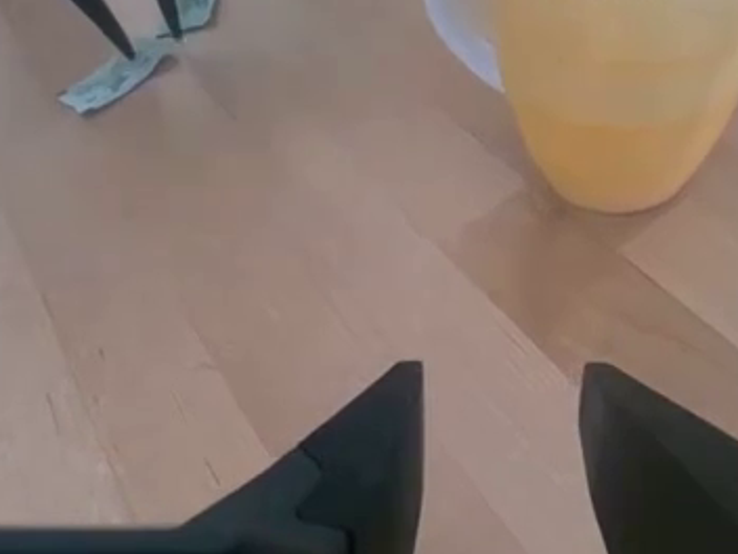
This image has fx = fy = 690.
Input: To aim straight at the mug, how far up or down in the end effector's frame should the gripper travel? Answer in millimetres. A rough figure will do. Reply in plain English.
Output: That's 63 mm up, gripper frame.
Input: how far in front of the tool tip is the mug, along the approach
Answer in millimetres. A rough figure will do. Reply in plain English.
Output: 96 mm more.
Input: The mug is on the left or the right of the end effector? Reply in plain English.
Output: Right.
